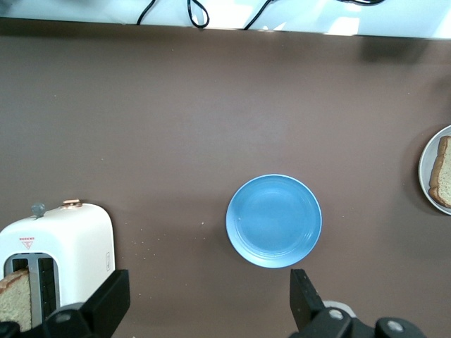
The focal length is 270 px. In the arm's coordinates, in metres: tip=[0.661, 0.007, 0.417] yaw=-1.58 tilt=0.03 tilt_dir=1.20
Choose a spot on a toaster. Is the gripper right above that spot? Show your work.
Toaster: pixel (65, 246)
Going straight down, the gripper lands at: (229, 185)
Error right in the picture ≈ -0.262 m
Error up in the picture ≈ -0.072 m
Picture right, in the arm's axes = (cos(yaw), sin(yaw)) = (cos(-1.58), sin(-1.58)) = (-0.009, -1.000)
Picture up, in the arm's axes = (-sin(yaw), cos(yaw)) = (1.000, -0.009)
Move = error right × picture right + error up × picture up = -0.262 × (-0.009, -1.000) + (-0.072) × (1.000, -0.009) = (-0.070, 0.263) m
New position = tip + move = (0.661, 0.007) + (-0.070, 0.263) = (0.591, 0.270) m
Length of the move = √((-0.070)² + 0.263²) = 0.272 m
Lined up (within 0.02 m)? 0.272 ≥ 0.02, so no
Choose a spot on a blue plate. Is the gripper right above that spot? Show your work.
Blue plate: pixel (273, 218)
Going straight down, the gripper lands at: (229, 185)
Error right in the picture ≈ 0.092 m
Error up in the picture ≈ -0.072 m
Picture right, in the arm's axes = (cos(yaw), sin(yaw)) = (cos(-1.58), sin(-1.58)) = (-0.009, -1.000)
Picture up, in the arm's axes = (-sin(yaw), cos(yaw)) = (1.000, -0.009)
Move = error right × picture right + error up × picture up = 0.092 × (-0.009, -1.000) + (-0.072) × (1.000, -0.009) = (-0.073, -0.091) m
New position = tip + move = (0.661, 0.007) + (-0.073, -0.091) = (0.588, -0.084) m
Length of the move = √((-0.073)² + (-0.091)²) = 0.117 m
Lined up (within 0.02 m)? 0.117 ≥ 0.02, so no
